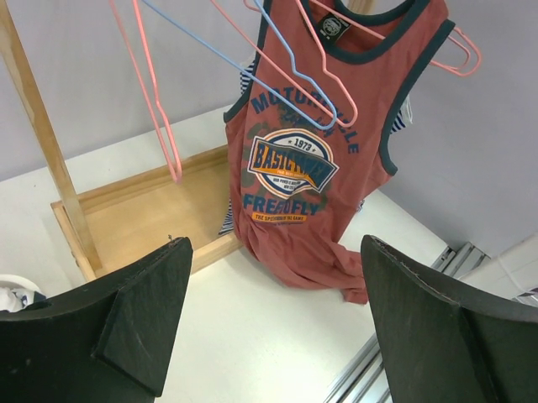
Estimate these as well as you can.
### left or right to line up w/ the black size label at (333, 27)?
right

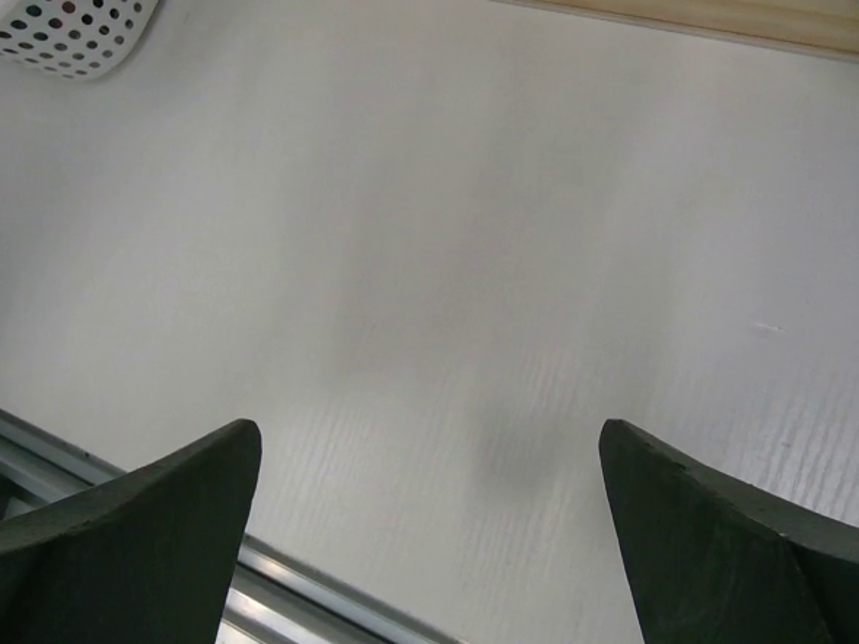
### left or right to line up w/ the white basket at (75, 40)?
left

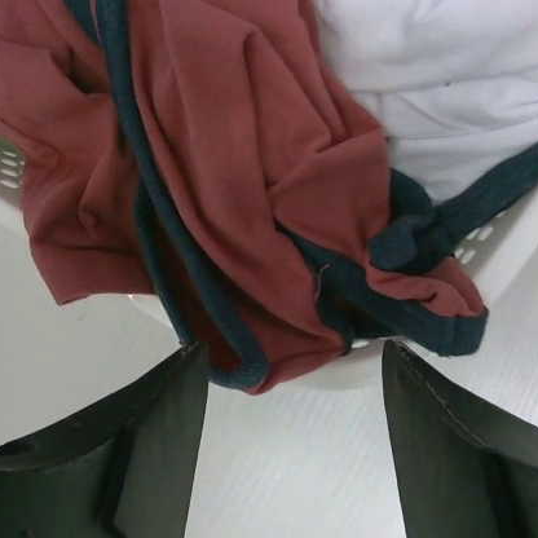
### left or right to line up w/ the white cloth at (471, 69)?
right

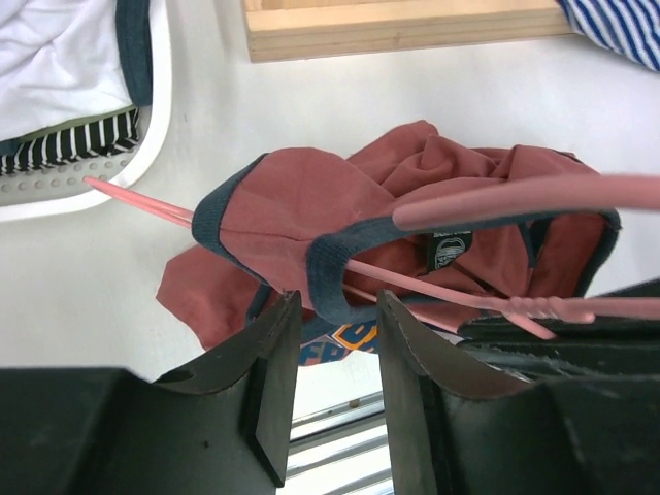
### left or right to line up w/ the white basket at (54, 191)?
left

